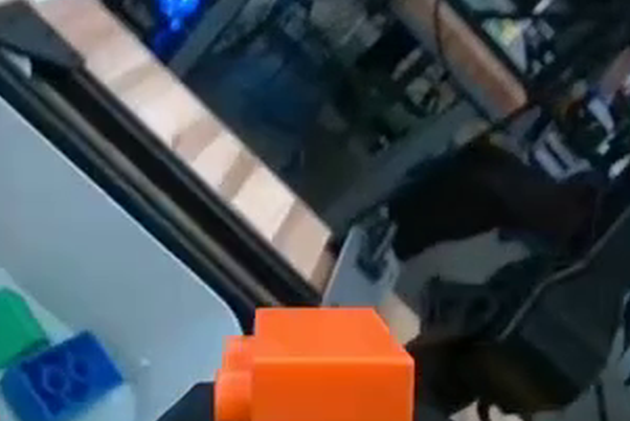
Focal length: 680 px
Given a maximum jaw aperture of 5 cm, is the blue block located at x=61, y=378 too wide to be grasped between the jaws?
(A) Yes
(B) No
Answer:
(B)
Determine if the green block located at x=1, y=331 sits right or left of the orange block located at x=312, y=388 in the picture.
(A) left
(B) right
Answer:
(A)
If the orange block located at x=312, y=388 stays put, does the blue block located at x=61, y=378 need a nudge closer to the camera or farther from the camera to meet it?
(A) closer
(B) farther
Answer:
(A)
